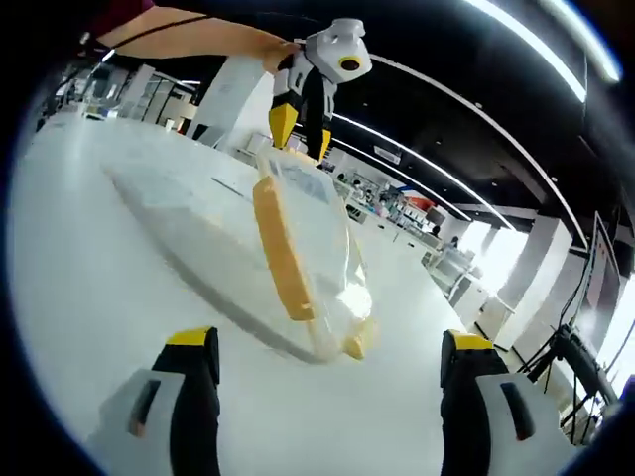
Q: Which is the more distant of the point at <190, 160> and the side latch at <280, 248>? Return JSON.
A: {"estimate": "point at <190, 160>"}
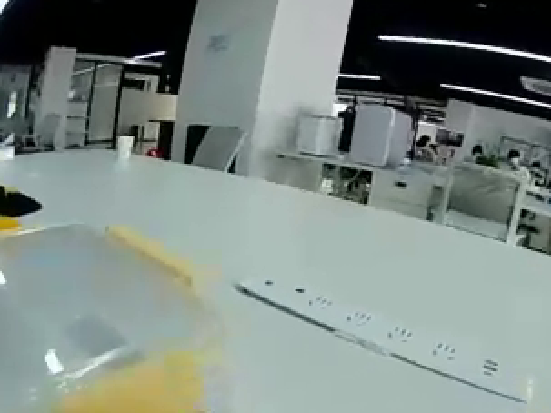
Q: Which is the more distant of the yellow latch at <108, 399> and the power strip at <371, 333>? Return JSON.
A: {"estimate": "power strip"}
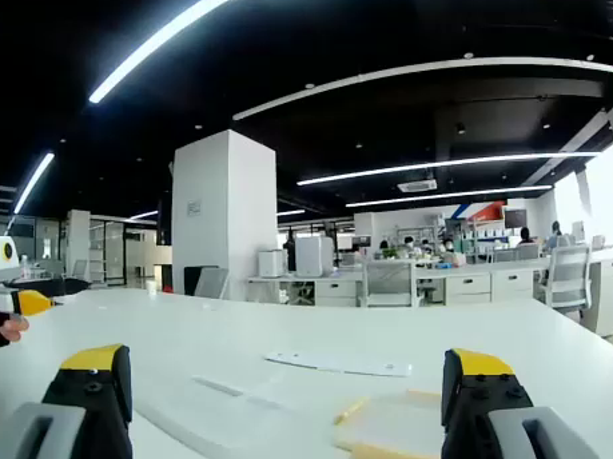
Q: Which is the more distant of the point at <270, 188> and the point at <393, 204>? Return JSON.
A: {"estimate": "point at <393, 204>"}
